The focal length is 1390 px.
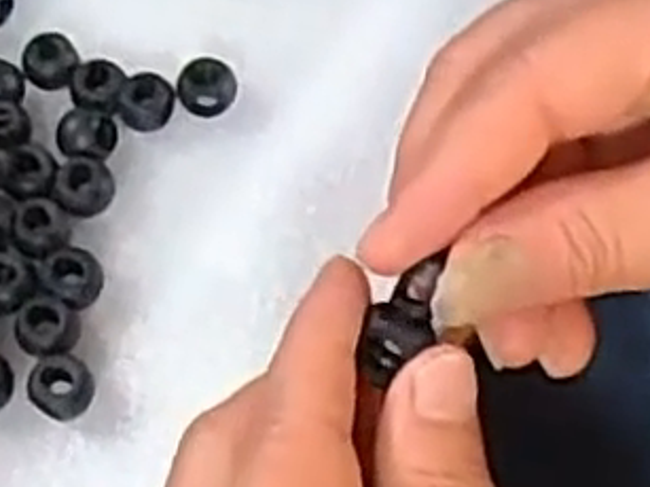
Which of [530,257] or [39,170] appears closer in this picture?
[530,257]

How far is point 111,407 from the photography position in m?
0.38

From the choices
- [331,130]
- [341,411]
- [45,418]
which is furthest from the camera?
[331,130]

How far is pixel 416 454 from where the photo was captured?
269 mm

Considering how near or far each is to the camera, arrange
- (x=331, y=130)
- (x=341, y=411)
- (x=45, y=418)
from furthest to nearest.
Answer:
(x=331, y=130) > (x=45, y=418) > (x=341, y=411)

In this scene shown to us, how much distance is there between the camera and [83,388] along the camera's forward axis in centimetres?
37.5

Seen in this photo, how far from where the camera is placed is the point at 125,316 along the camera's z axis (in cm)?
38.8

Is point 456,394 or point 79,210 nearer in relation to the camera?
point 456,394

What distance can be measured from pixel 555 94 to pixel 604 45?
1.3 centimetres

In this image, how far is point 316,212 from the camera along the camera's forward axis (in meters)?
0.41

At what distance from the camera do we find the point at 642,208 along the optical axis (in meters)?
0.27

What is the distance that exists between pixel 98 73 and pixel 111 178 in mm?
35

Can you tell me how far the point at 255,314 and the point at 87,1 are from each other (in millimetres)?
119

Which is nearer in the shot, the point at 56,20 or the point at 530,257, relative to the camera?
the point at 530,257

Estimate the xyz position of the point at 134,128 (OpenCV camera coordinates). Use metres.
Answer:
(-0.057, -0.034, 0.411)

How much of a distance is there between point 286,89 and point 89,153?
64mm

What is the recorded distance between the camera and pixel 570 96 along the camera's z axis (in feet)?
0.89

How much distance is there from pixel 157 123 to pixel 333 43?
0.200ft

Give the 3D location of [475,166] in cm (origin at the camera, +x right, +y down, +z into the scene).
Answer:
(2.9, -1.5, 27.4)

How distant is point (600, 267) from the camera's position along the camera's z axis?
0.911ft

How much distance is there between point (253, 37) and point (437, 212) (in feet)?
0.55

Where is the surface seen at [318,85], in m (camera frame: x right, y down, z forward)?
(-0.002, -0.048, 0.424)

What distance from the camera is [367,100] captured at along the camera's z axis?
0.42 meters
